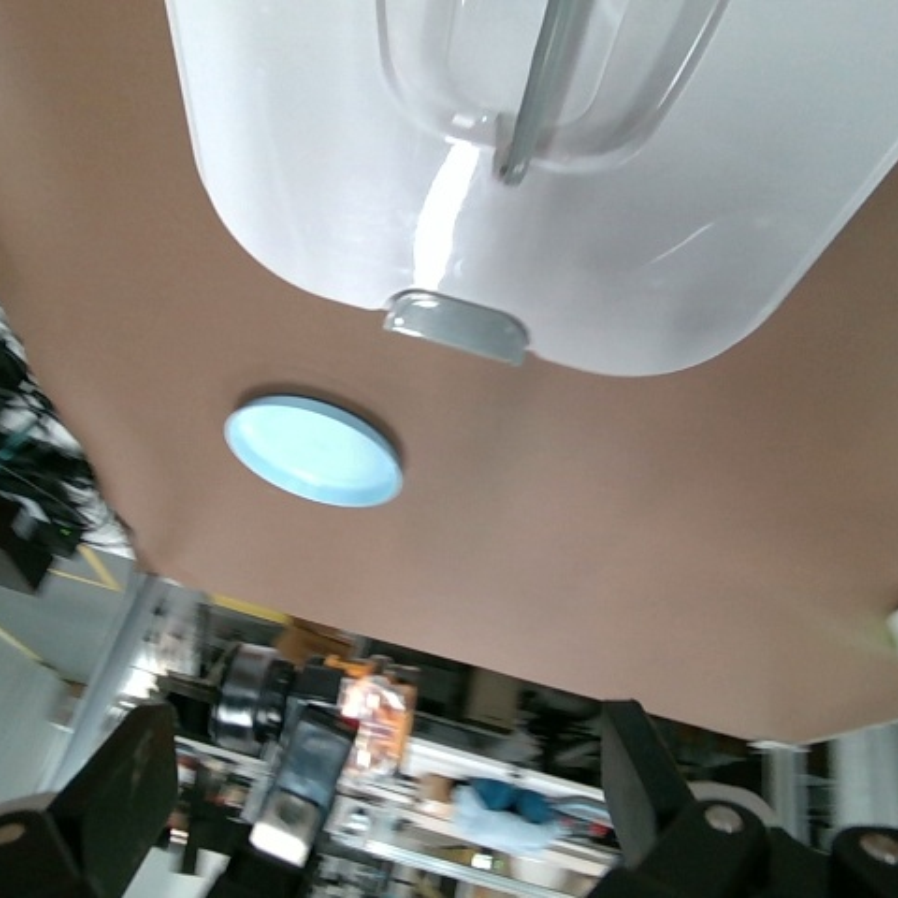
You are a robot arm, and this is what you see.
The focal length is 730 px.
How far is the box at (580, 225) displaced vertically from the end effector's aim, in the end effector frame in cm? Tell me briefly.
13.0 cm up.
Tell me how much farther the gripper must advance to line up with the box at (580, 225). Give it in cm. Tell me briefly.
Around 11.8 cm forward.
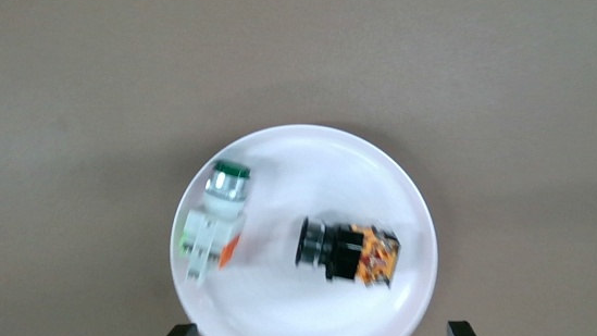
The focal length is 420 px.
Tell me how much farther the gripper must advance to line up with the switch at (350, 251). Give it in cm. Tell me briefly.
Around 11.5 cm forward.
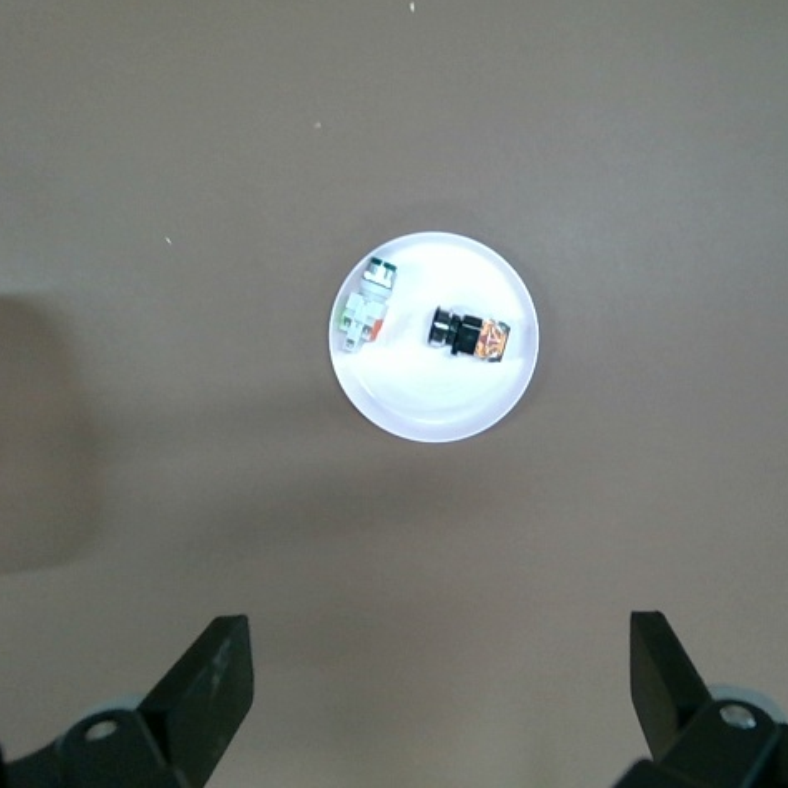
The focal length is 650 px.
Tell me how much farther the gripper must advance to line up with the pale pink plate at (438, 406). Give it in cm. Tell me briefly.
Around 42.9 cm forward.
